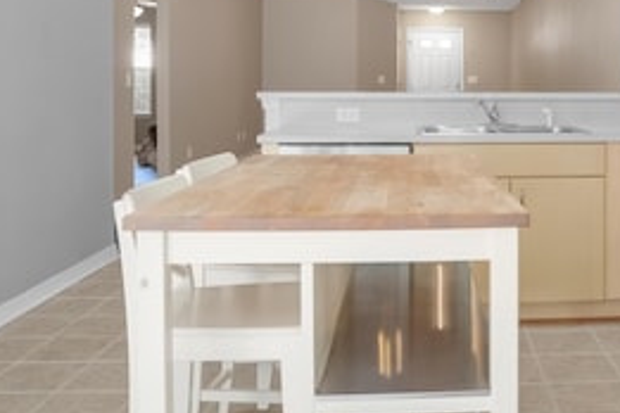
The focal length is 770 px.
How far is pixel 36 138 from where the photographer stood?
4110 millimetres

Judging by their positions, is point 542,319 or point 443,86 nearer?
point 542,319

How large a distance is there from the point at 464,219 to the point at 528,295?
2142 mm

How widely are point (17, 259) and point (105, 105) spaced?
43.7 inches

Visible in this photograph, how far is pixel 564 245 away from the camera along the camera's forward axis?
3.40m

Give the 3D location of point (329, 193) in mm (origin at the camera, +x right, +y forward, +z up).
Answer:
(47, 1759, 32)

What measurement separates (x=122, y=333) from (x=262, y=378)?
1.21 metres

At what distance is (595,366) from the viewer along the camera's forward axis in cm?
291

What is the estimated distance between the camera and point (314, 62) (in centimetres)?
1103

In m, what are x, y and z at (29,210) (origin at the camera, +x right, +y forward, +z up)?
(-1.28, 4.10, 0.01)

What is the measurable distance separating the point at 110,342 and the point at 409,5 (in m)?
9.63

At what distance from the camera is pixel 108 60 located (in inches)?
187

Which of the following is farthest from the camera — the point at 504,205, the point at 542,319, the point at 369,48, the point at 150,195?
the point at 369,48

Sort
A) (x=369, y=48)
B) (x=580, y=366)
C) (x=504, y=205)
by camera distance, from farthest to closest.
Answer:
(x=369, y=48) → (x=580, y=366) → (x=504, y=205)

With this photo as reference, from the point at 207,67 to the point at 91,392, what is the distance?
5602 millimetres

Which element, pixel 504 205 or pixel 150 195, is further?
pixel 150 195

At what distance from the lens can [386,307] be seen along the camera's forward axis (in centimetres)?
215

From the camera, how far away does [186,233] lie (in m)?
1.56

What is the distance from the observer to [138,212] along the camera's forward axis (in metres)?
1.55

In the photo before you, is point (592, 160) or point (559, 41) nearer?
point (592, 160)

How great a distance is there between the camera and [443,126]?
3.86m

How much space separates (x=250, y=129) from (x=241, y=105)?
0.48m

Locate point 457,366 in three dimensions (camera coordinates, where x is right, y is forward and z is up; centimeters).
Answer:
(32, 169, -34)
